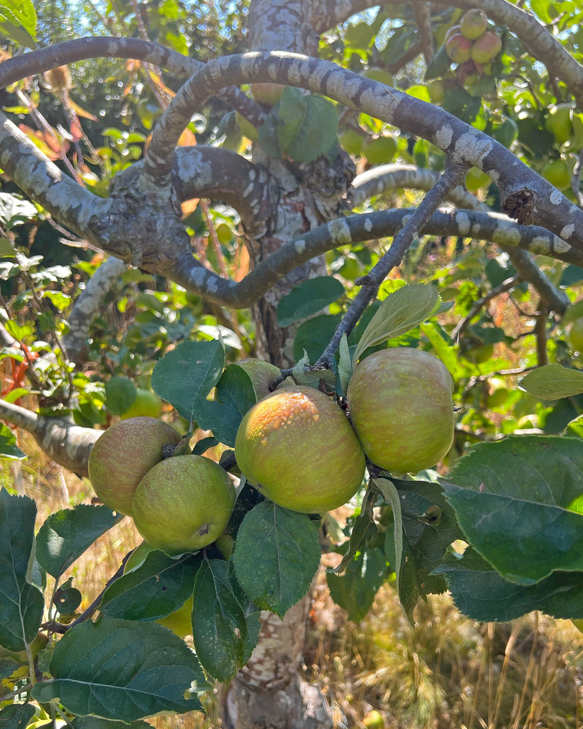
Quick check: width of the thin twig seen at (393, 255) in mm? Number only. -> 10
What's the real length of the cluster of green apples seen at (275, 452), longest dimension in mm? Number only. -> 185
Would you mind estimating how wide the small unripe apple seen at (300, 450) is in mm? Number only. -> 67
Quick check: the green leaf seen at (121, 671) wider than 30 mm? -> Yes
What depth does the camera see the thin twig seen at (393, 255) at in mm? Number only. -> 356
